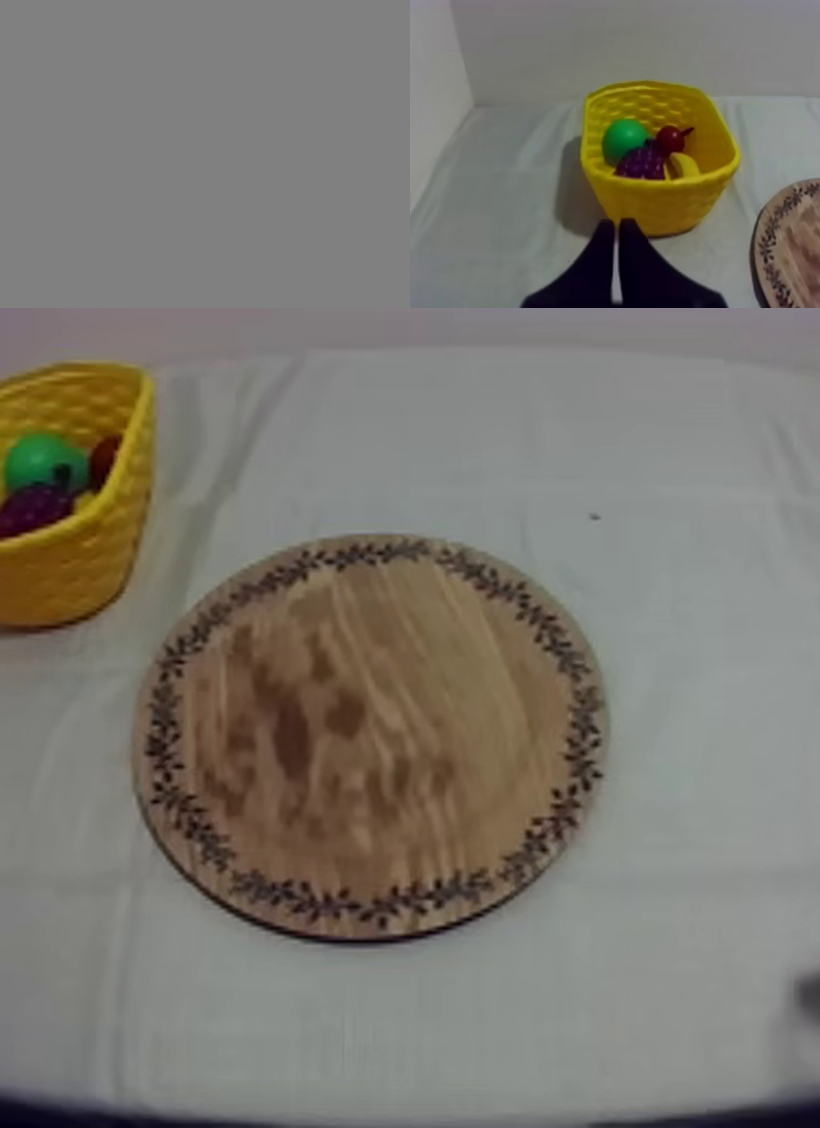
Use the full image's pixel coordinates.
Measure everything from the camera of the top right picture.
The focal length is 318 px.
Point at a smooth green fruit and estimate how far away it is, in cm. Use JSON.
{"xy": [624, 138], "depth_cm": 47.5}
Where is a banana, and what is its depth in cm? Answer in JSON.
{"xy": [686, 166], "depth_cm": 44.1}
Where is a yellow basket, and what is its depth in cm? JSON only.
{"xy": [661, 205], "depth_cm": 34.9}
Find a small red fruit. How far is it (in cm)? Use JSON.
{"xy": [669, 136], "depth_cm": 49.5}
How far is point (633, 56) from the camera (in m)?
0.649
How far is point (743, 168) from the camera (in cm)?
48.3
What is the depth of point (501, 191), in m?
0.491
